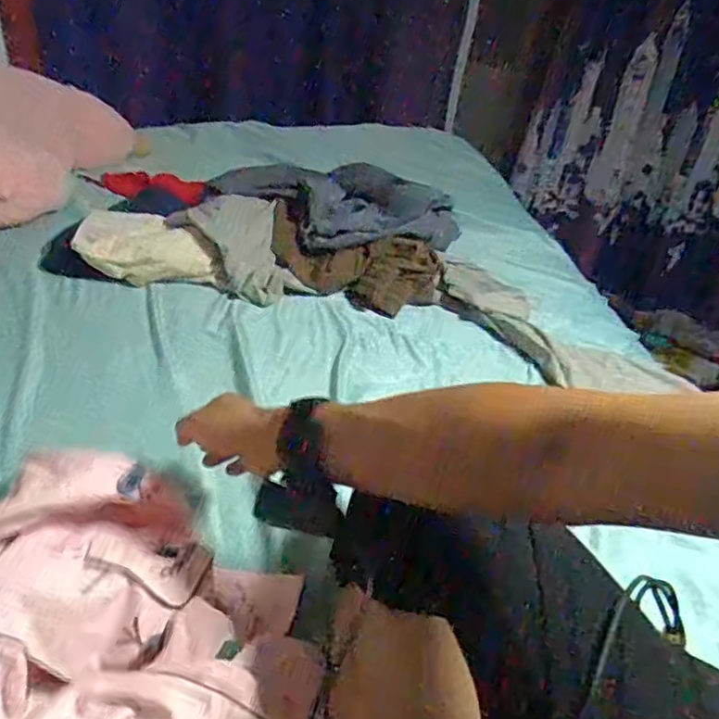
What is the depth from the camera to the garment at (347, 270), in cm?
100.3
